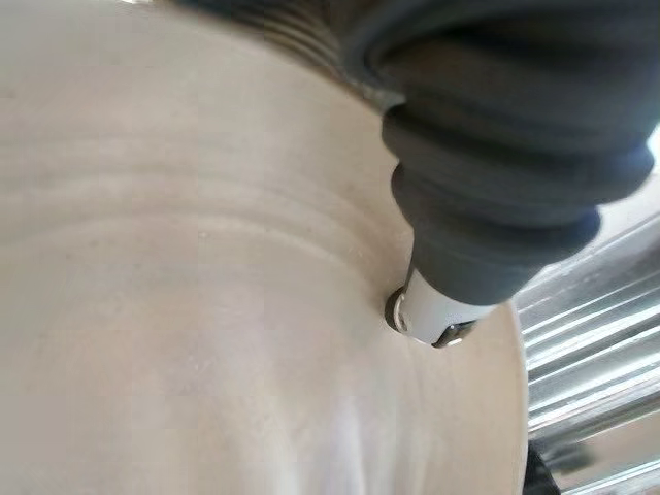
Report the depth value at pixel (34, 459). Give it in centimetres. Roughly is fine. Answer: ~10 centimetres
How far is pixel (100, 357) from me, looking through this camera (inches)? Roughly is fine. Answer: ~4 inches
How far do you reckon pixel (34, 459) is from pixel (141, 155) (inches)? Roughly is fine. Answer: ~4 inches
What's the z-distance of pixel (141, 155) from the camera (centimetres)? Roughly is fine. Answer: ~12 centimetres
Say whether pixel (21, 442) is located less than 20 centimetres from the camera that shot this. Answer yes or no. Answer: yes
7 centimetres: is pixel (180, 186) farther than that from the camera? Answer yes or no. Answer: yes
